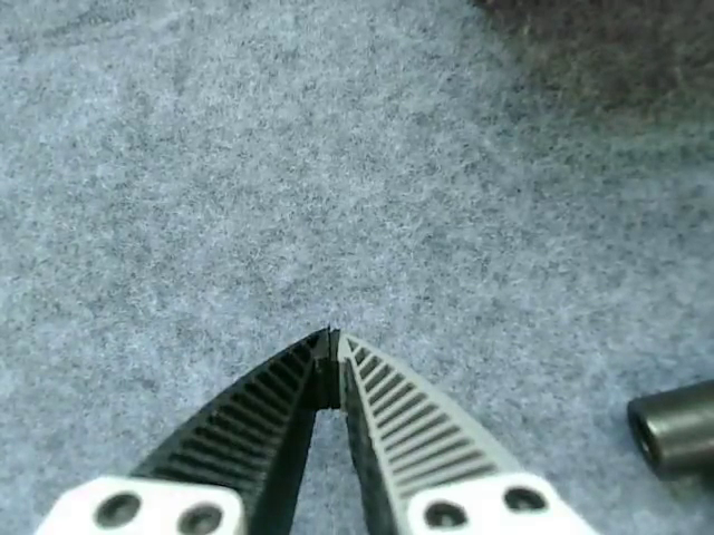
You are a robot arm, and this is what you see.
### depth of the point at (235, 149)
138 millimetres

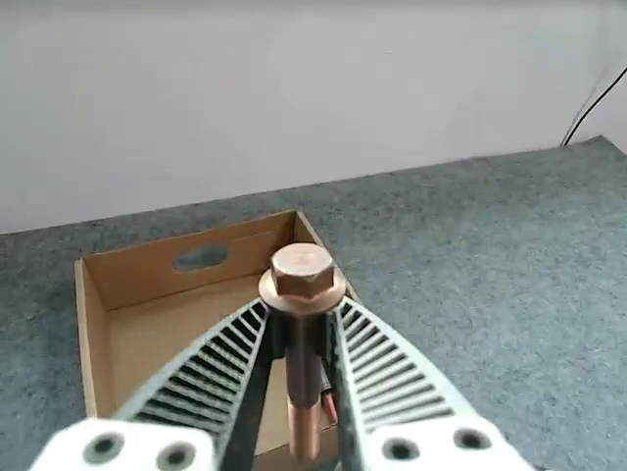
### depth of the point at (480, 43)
479 millimetres

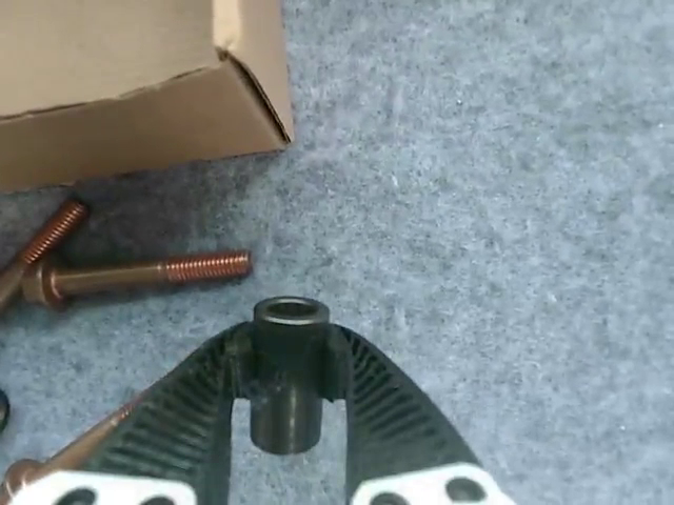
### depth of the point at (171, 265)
156 millimetres

